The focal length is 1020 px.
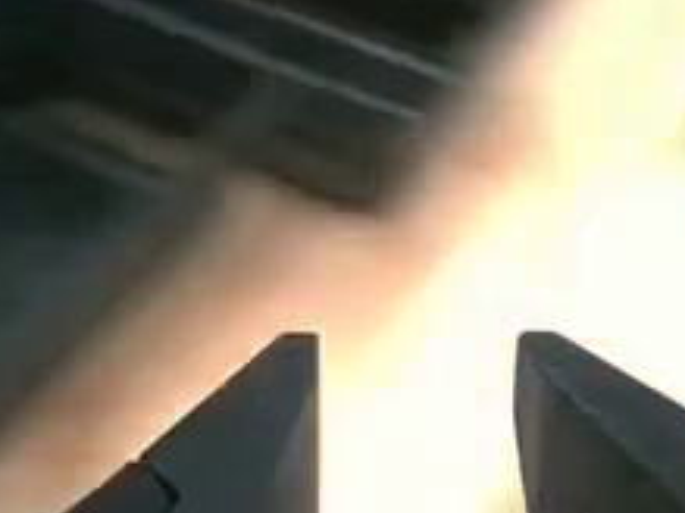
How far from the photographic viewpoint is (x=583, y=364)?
0.098 m

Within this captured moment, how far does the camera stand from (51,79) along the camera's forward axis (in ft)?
1.042

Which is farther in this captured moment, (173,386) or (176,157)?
(176,157)

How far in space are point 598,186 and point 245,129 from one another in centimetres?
14.2

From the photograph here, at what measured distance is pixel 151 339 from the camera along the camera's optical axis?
273mm

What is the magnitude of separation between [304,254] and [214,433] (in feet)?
0.733

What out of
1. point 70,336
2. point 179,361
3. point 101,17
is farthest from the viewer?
point 101,17

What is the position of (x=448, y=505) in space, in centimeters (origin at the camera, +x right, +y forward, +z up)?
(2.5, 24.5, -5.9)

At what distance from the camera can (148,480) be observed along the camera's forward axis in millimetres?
72

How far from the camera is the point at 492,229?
32.1cm

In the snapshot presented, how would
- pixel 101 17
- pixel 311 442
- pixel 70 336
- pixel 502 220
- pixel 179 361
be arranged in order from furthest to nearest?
pixel 502 220, pixel 101 17, pixel 179 361, pixel 70 336, pixel 311 442

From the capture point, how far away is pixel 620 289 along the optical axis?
306 millimetres

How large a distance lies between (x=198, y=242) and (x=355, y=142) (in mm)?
55

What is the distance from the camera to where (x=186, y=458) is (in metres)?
0.076

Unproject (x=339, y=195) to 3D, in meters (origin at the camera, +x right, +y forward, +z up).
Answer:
(-0.001, 0.316, 0.019)

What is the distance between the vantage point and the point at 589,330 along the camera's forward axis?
293 millimetres

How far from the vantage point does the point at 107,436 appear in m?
0.249

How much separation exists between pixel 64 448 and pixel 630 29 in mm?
296

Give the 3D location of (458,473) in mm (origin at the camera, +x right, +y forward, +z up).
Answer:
(28, 252, -53)

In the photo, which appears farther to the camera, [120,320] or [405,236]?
[405,236]

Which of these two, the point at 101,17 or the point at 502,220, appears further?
the point at 502,220

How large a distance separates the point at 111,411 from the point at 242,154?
74 mm
